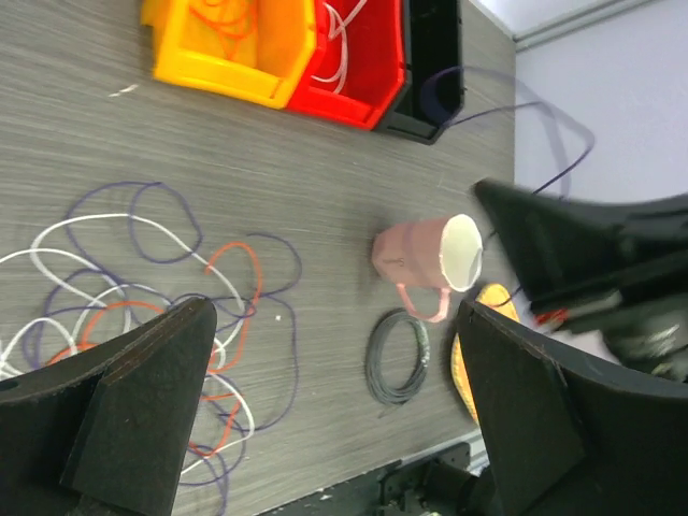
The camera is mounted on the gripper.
Which one is more in the foreground, the spot at pixel [659, 249] or the spot at pixel [91, 254]?

the spot at pixel [659, 249]

Give me the direct distance from the spot at pixel [659, 249] to the spot at pixel [130, 101]. I need it in mm. No need to be exact. Don't use digits.

three hundred seventy-four millimetres

From this vantage point, how far off is the spot at pixel [605, 407]? I need it in mm. No need to be exact. Don't use digits.

sixty-eight millimetres

What's the range from the camera to the spot at pixel [130, 101]? I need it in mm. No need to be exact. Don't use digits.

three hundred thirty-four millimetres

depth from camera for the spot at pixel [70, 342]
I need it in mm. No need to be exact. Don't use digits.

three hundred three millimetres

What's the distance from my viewpoint to the spot at pixel [457, 191]? I need it in mm. No need to be exact. Don't use digits.

six hundred fifty-seven millimetres

